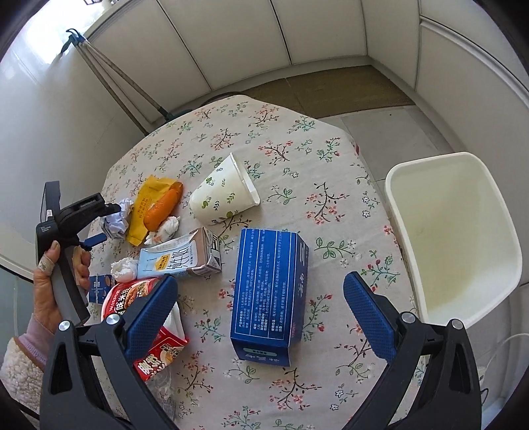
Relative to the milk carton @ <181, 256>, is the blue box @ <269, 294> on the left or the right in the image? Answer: right
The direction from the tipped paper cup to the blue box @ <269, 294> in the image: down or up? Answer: down
